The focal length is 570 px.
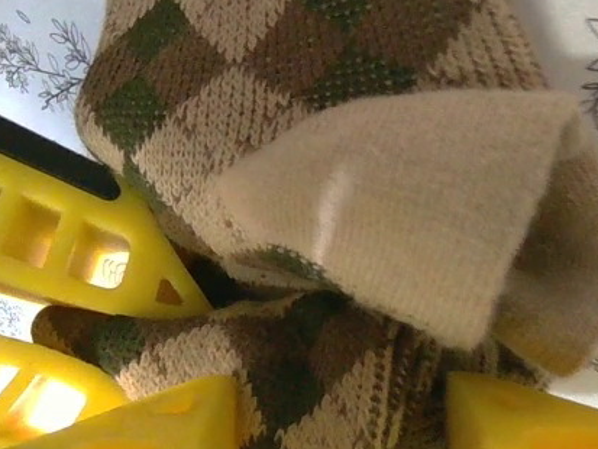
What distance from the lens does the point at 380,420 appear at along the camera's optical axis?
7.9 cm

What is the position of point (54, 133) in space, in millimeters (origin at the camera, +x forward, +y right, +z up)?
(158, -67, 25)

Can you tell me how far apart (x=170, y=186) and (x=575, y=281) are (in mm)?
65

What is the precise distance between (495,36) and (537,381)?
0.056m

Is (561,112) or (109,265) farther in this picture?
(109,265)

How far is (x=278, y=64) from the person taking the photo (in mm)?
88

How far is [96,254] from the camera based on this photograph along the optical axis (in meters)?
0.113

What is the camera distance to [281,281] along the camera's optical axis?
0.105 metres

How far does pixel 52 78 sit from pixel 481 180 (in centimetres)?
12.5

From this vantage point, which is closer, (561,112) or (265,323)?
(561,112)

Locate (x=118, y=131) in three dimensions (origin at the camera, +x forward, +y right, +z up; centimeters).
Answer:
(10.1, -3.2, 1.7)

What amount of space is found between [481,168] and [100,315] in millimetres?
77

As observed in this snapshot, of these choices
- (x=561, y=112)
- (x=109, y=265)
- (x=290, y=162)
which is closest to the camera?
(x=561, y=112)

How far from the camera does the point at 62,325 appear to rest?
0.362 ft

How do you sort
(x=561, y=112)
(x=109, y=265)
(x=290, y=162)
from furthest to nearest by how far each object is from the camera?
(x=109, y=265), (x=290, y=162), (x=561, y=112)

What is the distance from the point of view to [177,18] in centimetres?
9.8

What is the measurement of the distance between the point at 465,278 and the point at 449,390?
29mm

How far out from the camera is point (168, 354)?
3.95 inches

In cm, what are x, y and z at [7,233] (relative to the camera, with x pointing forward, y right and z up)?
(10.0, -5.0, -0.1)

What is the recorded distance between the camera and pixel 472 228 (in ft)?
0.213

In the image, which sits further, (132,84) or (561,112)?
(132,84)

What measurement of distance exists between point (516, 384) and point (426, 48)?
5.1 centimetres

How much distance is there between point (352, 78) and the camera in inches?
3.24
